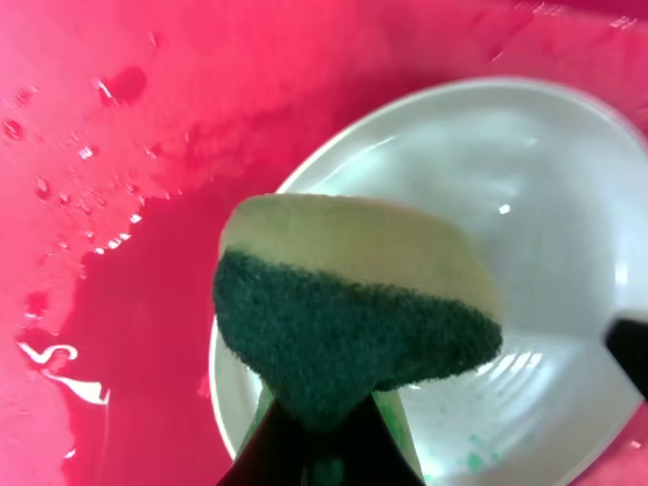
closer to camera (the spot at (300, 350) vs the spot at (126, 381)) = The spot at (300, 350).
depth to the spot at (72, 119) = 12.8 centimeters.
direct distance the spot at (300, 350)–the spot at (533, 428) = 18.8 centimeters.
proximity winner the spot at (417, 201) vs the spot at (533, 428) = The spot at (417, 201).
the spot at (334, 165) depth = 14.9 centimeters.
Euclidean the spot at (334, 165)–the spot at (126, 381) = 10.6 centimeters.
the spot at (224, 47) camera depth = 13.1 centimeters.
